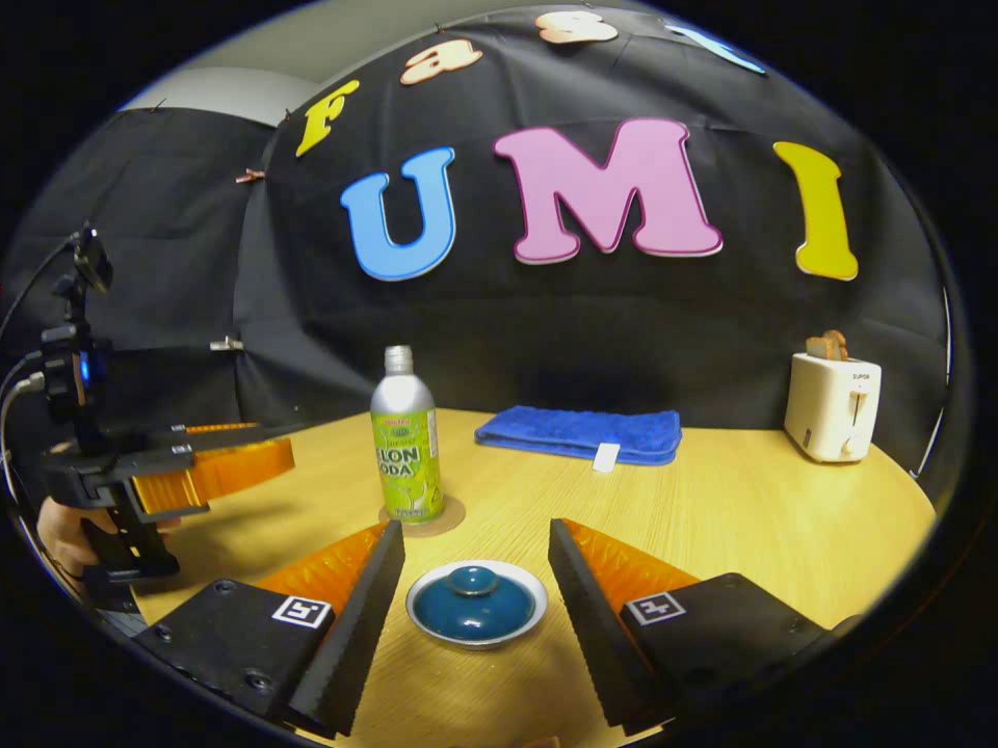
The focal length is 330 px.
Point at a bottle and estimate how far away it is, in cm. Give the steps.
Position in the image: (400, 401)
Endpoints: (374, 437), (436, 431)
Span in the image = sqrt((436 - 374)^2 + (437 - 431)^2) = 62 px
True span ≈ 6.1 cm
Depth = focal length * true span / span in the image = 330 * 6.1 / 62 = 32.5 cm
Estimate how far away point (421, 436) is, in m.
0.313
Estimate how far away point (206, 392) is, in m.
0.830
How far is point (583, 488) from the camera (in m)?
0.382
